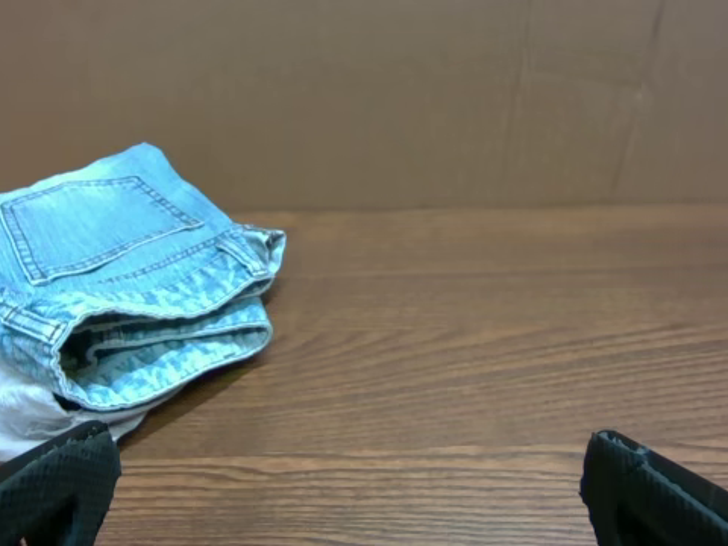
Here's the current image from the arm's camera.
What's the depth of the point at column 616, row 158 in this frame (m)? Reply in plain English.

The distance between the lens and the point at column 616, row 158 is 0.606 metres.

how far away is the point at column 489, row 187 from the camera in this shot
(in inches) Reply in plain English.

Measured from the camera, the point at column 489, row 187 is 24.3 inches away.

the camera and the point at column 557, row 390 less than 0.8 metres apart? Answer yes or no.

Yes.

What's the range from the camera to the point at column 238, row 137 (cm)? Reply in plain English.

The camera sees the point at column 238, row 137 at a depth of 57.7 centimetres.

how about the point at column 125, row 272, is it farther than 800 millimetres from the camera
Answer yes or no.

No.

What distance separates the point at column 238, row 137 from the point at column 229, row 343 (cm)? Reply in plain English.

The point at column 229, row 343 lies at a distance from the point at column 238, row 137 of about 31.9 centimetres.

